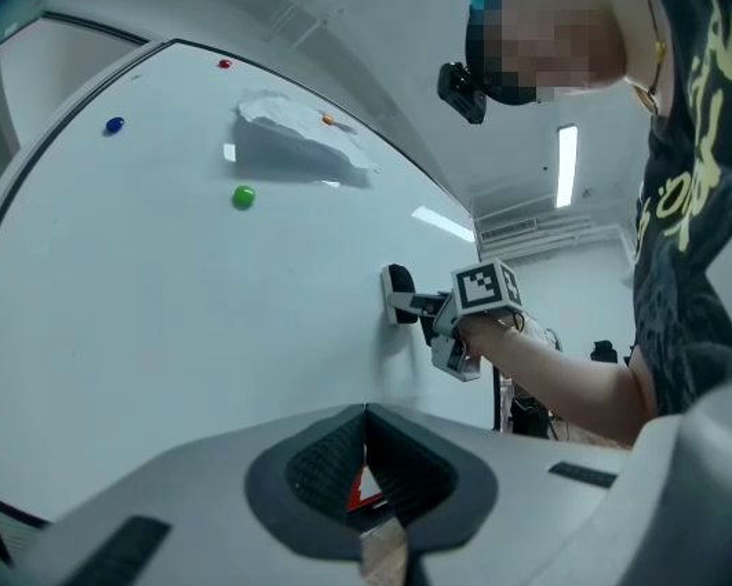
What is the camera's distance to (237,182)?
250 millimetres

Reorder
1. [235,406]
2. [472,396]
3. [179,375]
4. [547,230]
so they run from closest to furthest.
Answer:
[179,375] → [235,406] → [472,396] → [547,230]

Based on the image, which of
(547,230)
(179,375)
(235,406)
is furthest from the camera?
(547,230)

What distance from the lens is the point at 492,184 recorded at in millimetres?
2837

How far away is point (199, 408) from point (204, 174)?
0.29 m

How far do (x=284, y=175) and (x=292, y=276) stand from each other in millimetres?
175

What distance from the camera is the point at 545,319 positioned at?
296.4cm

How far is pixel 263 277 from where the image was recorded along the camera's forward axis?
0.24 m

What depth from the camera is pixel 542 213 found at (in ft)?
10.15

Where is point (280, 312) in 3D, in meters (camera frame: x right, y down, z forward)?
(-0.107, 0.024, 0.247)

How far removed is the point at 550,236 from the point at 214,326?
4580mm

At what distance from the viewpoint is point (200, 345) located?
181 mm

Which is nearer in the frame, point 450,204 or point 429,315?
point 429,315

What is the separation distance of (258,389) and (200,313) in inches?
4.21

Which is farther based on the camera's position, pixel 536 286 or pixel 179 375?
pixel 536 286

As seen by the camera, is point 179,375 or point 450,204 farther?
point 450,204

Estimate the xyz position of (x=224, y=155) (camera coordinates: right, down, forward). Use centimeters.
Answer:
(-20.9, -21.0, 24.3)

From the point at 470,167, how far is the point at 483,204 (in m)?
0.89

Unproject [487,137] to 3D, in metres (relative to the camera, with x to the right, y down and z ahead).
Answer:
(1.569, -2.044, 2.146)

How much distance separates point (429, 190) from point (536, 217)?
13.162ft

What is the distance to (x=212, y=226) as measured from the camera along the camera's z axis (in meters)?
0.22

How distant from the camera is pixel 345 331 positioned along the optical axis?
0.982 feet

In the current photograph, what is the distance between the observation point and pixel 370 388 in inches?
11.74
